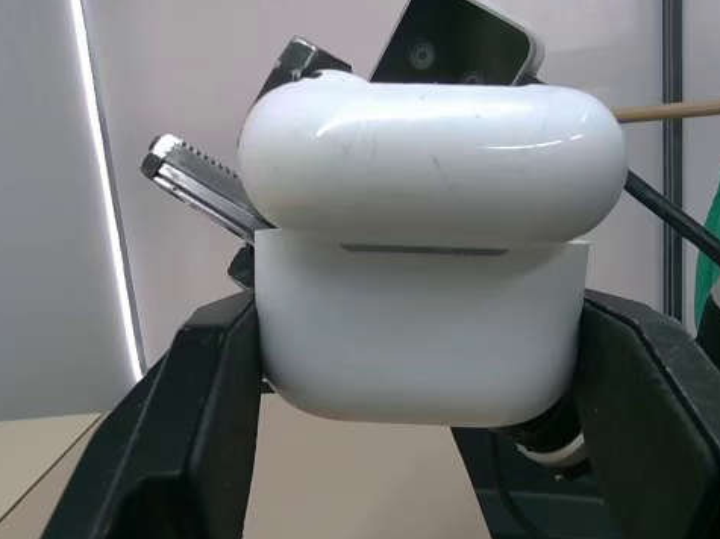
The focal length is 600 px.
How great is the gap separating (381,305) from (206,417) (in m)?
0.03

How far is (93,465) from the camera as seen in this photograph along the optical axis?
0.06 metres

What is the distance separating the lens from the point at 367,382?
9.0 cm

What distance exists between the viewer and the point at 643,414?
0.232 feet

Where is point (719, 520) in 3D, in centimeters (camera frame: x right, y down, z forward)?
(3.7, 2.6, 6.1)

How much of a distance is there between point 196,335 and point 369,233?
27mm

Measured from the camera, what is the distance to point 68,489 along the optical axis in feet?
0.20

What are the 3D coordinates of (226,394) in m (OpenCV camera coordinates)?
(-0.016, 0.015, 0.073)

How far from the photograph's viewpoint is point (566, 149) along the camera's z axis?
0.235 feet

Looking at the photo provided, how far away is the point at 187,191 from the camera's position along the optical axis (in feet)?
0.47

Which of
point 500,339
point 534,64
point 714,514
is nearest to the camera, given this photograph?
point 714,514

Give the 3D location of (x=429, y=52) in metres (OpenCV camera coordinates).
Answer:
(0.020, -0.062, 0.172)

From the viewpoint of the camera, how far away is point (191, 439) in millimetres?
62

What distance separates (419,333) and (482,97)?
0.03 m

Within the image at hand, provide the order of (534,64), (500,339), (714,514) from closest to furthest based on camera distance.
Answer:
(714,514), (500,339), (534,64)

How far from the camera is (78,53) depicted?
120.1cm

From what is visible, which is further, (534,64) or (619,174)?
(534,64)

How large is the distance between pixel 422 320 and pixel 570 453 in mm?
214

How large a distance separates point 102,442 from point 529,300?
0.06 meters

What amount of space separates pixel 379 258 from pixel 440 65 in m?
0.10

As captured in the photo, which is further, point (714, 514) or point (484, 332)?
point (484, 332)

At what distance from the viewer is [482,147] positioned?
0.07 meters
